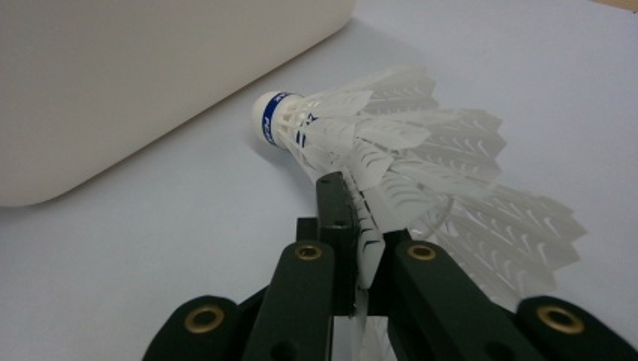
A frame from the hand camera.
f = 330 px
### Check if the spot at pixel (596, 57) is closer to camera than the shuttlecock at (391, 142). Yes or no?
no

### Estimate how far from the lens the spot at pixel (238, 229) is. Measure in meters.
0.140 m or so.

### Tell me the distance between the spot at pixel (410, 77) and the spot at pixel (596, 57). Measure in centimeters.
It comes to 12.4 cm.

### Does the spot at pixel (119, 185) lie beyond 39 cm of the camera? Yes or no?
no

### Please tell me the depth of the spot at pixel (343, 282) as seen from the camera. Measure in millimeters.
Its depth is about 80 mm.

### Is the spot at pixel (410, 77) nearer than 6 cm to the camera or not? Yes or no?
no

